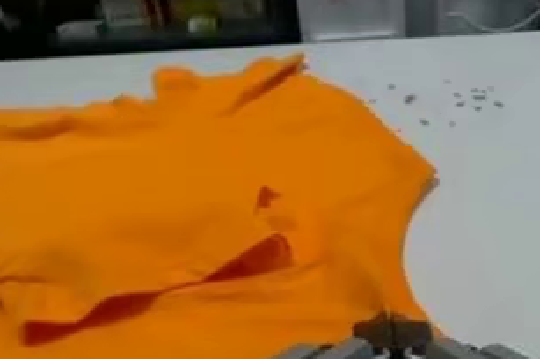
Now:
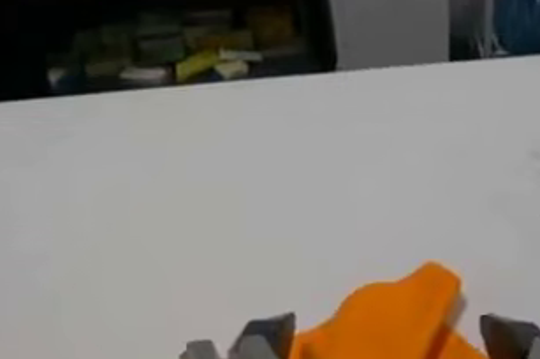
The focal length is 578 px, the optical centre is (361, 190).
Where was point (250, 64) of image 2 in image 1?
hidden
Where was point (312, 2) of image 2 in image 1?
hidden
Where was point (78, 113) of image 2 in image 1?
[82, 63]
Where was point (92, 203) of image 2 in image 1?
[85, 99]
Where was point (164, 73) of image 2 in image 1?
hidden
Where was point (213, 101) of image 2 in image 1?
[172, 58]
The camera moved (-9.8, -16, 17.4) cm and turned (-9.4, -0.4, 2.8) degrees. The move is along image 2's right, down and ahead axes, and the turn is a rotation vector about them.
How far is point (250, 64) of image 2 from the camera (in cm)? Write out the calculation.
Same point in image 1: hidden, so can't triangulate
Depth by eye: about 171.4 cm
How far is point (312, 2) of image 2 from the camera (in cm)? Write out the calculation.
Same point in image 1: hidden, so can't triangulate
Depth by eye: about 160.0 cm
